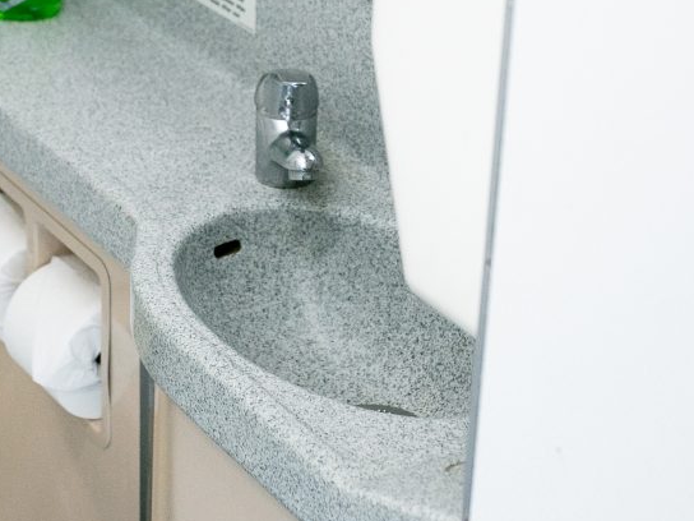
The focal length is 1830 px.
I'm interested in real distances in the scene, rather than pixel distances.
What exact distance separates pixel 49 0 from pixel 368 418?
838mm

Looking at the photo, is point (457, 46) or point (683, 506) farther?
point (457, 46)

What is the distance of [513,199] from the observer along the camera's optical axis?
807 millimetres

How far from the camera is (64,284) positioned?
1.61m

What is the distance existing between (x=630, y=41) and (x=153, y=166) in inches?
32.9

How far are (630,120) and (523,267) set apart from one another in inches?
3.7

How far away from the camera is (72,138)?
62.2 inches

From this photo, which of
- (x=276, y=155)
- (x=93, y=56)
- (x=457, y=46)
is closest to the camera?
(x=457, y=46)

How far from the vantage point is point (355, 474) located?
3.63 ft

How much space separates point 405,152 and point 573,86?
31 cm

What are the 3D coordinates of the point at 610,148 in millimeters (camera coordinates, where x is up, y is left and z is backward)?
(46, -106, -760)

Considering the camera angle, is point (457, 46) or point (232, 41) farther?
point (232, 41)

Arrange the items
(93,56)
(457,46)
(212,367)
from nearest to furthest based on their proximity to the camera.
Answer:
(457,46), (212,367), (93,56)

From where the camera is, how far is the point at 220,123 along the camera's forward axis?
1.63 meters

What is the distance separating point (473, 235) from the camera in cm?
102

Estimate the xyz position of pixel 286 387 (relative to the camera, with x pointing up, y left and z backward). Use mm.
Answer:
(-83, 40, -1208)

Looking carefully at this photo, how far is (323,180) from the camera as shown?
59.2 inches

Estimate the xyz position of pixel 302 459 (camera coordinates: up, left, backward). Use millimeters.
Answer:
(-122, 27, -1135)

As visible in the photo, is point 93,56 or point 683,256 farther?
point 93,56

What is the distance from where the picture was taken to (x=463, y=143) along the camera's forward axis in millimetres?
1020

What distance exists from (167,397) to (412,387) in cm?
19

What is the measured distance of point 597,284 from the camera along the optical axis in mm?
786

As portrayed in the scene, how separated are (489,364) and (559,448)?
0.16ft
